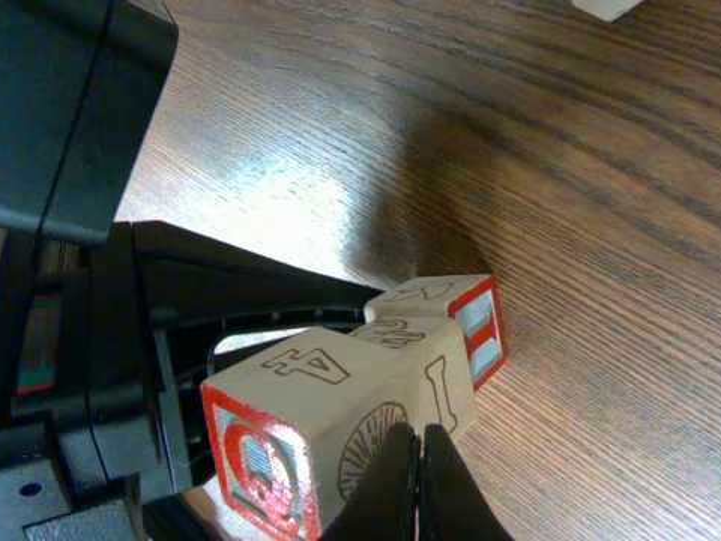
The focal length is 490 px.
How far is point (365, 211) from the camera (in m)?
0.179
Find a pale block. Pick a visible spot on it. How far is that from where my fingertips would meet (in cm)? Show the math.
Where the fingertips would meet: pixel (413, 447), depth ≈ 9.5 cm
Pale block: pixel (457, 298), depth ≈ 13.7 cm
Ahead = object depth − fingertip depth = 13.7 − 9.5 = 4.2 cm
Right of the fingertips ≈ 1.2 cm
Down from the fingertips ≈ -2.7 cm
Distance = √(ahead² + right² + down²) = √(4.2² + 1.2² + (-2.7)²) = 5.1 cm
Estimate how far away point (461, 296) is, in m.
0.138
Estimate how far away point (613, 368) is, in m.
0.141
